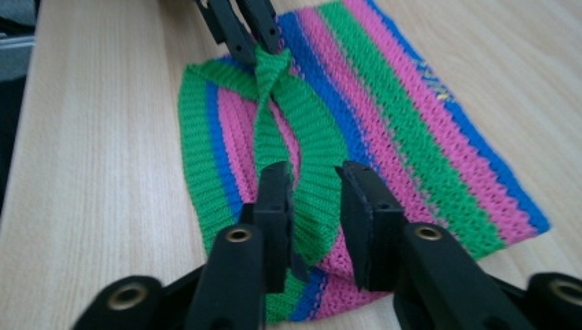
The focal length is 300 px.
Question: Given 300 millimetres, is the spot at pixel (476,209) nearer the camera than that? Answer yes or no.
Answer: Yes.

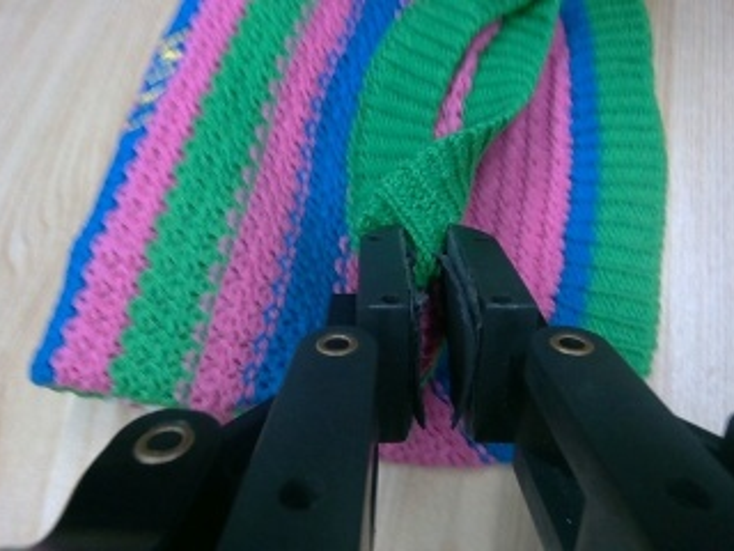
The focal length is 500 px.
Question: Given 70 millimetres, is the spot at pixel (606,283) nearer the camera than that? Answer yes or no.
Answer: No.

